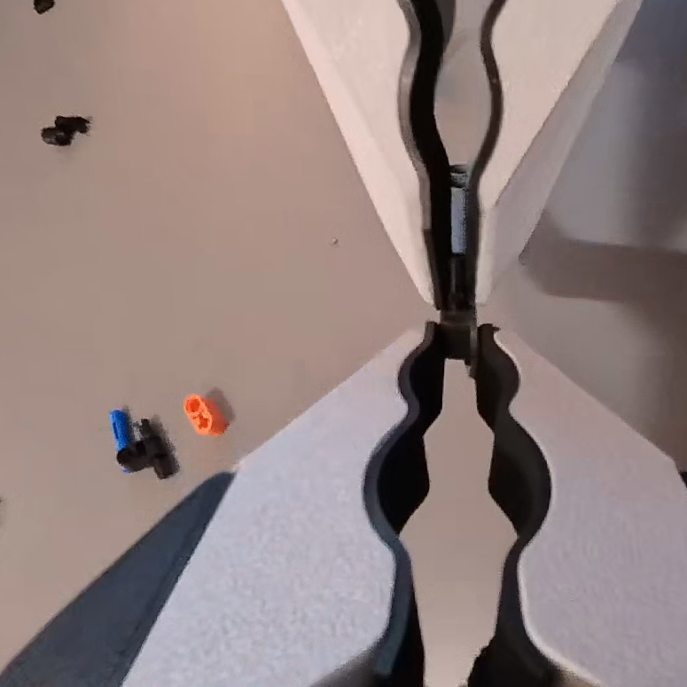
Estimate the real-world distance between the spot at x=604, y=224 and the spot at x=539, y=312.
(A) 33 mm
(B) 20 mm
=> A
How far from the camera would you say the spot at x=337, y=3 is?
(A) 1192 mm
(B) 558 mm
(C) 122 mm
(D) 261 mm
=> C
Give me the depth of the spot at x=593, y=685.
(A) 100 mm
(B) 61 mm
=> B
How long would a straight line from the spot at x=291, y=188 to the spot at x=337, y=3 be?
(A) 148 mm
(B) 75 mm
(C) 38 mm
(D) 19 mm
=> A
Determine the distance from the spot at x=651, y=8 to the spot at x=270, y=361.
(A) 168 mm
(B) 89 mm
(C) 47 mm
(D) 316 mm
=> A
